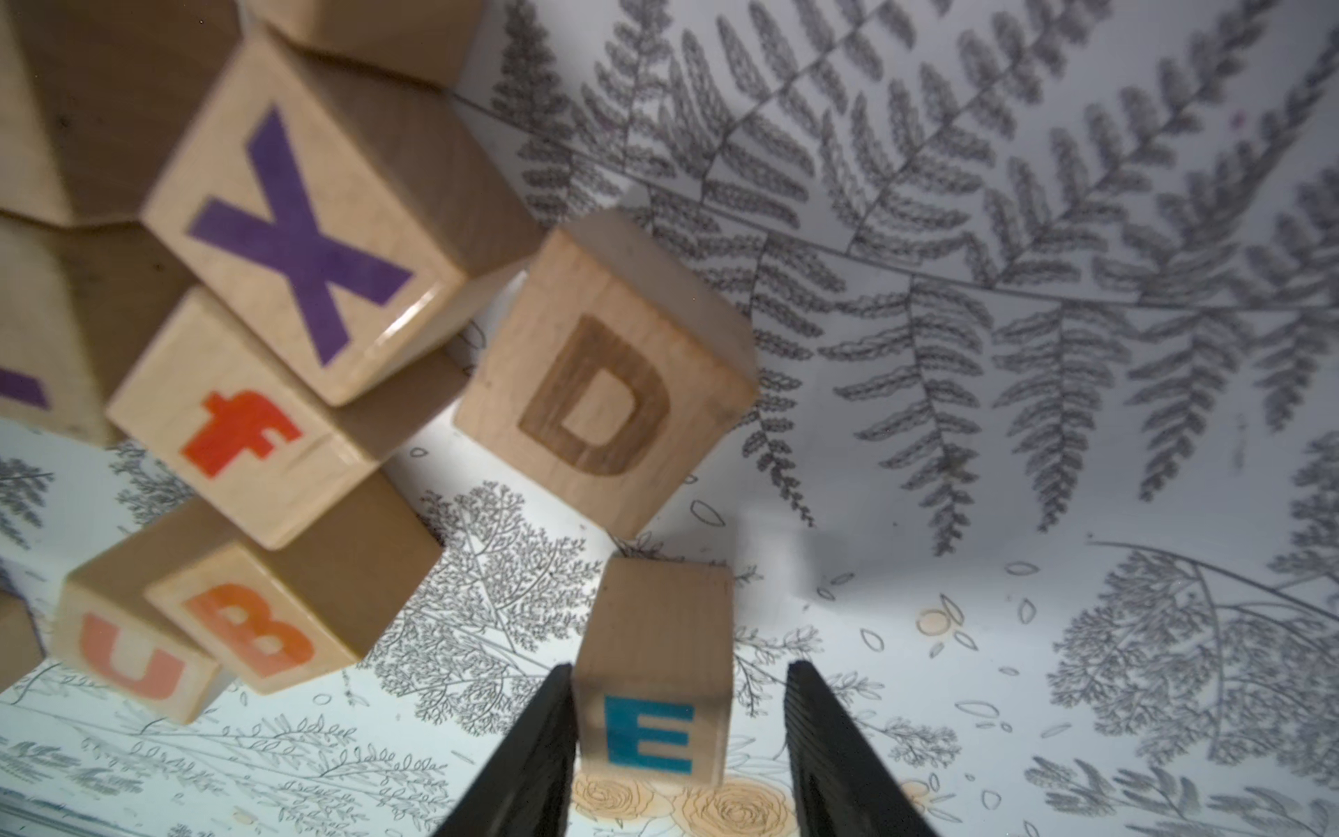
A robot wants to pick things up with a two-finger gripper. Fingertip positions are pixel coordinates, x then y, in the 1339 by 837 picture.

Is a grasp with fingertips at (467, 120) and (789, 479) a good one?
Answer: No

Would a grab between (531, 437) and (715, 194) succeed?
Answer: Yes

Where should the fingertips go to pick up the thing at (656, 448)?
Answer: [[557, 523], [851, 186]]

